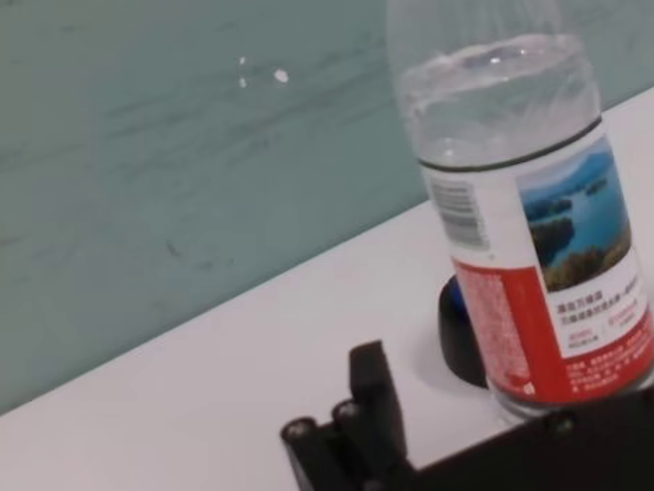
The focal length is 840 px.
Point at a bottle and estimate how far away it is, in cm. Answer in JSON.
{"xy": [495, 88], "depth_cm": 25.3}
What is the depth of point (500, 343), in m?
0.289
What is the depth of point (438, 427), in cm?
35.6
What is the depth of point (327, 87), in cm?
56.1
